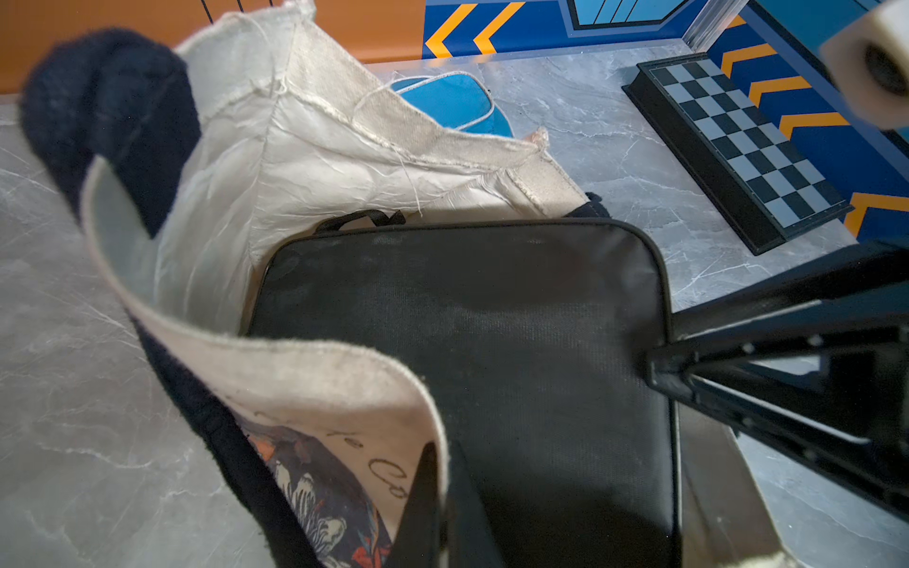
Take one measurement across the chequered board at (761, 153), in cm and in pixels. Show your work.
Physical size ≈ 29.2 cm
Endpoints: (685, 62), (813, 215)
Size in the image = √((813 - 685)² + (215 - 62)²) = 199 px
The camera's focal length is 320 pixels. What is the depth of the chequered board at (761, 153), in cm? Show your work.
Distance = focal length × physical size / size in the image = 320 × 29.2 / 199 = 47.0 cm
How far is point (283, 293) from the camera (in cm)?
18.2
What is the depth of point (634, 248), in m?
0.160
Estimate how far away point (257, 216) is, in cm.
17.9
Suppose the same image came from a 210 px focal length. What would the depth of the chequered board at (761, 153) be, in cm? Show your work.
Distance = focal length × physical size / size in the image = 210 × 29.2 / 199 = 30.8 cm
